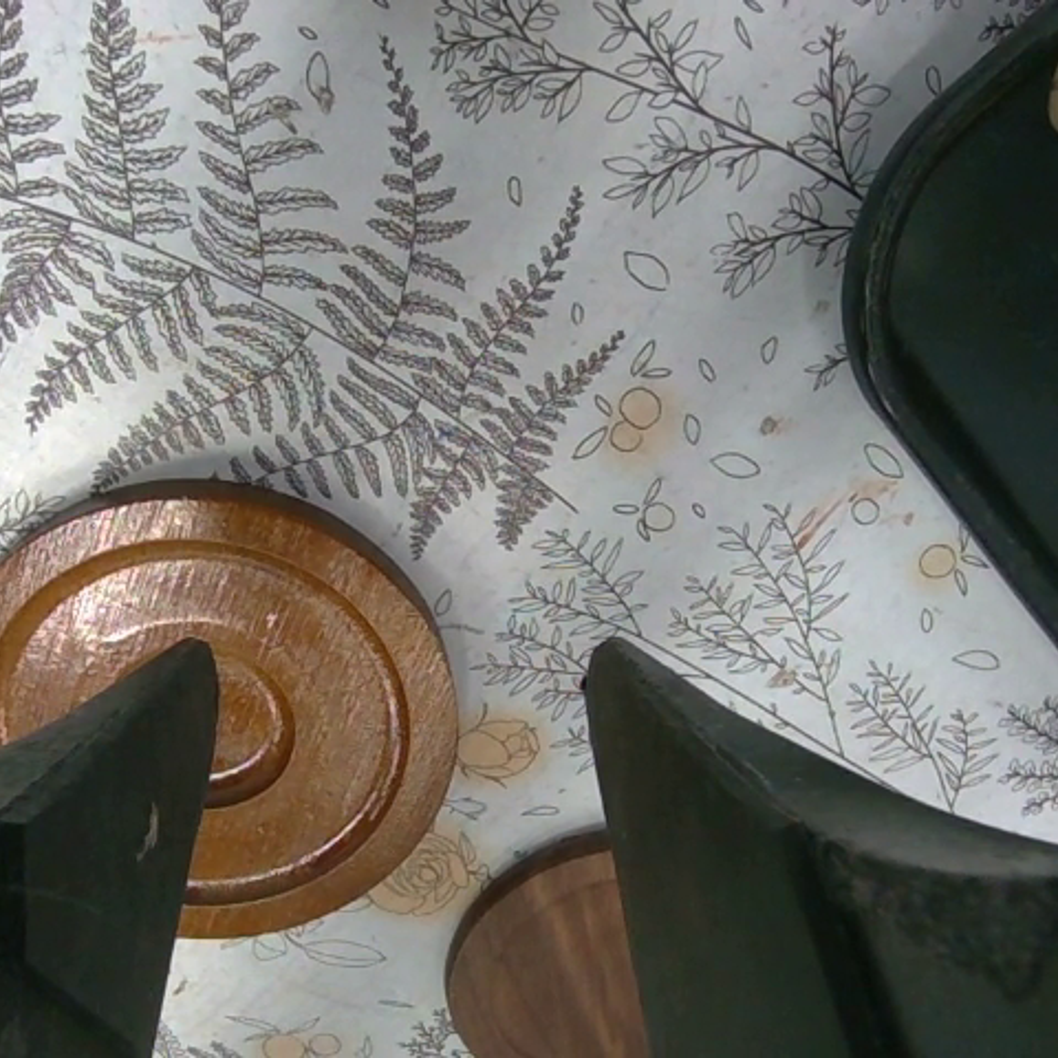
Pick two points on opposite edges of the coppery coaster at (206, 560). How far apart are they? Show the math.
Actual span ≈ 10.6 cm
Edge pixels: (17, 552), (417, 841)
Span in pixels = sqrt((417 - 17)^2 + (841 - 552)^2) = 493 px
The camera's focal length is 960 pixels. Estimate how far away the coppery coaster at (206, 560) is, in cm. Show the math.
Depth = focal length * actual span / span in pixels = 960 * 10.6 / 493 = 20.6 cm
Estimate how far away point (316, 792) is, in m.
0.211
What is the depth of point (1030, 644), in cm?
21.9
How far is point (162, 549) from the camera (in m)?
0.187
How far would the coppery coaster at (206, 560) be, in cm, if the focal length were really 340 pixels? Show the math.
Depth = focal length * actual span / span in pixels = 340 * 10.6 / 493 = 7.3 cm
